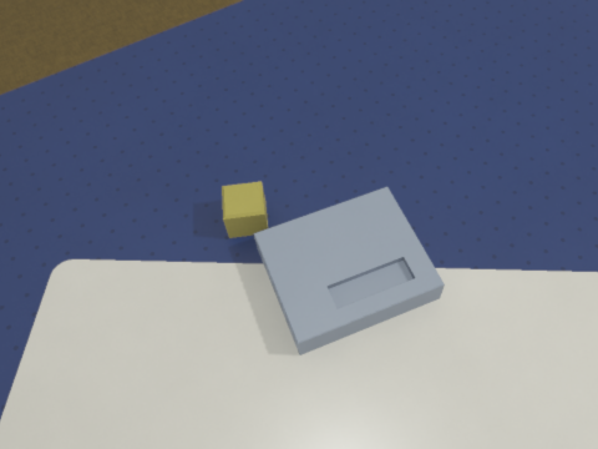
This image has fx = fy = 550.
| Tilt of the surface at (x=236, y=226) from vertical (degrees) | 0 |
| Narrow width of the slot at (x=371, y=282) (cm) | 1.3 |
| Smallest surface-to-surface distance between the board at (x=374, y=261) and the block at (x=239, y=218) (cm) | 0.7 |
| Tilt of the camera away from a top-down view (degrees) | 33 |
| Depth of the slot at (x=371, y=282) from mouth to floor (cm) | 0.4 |
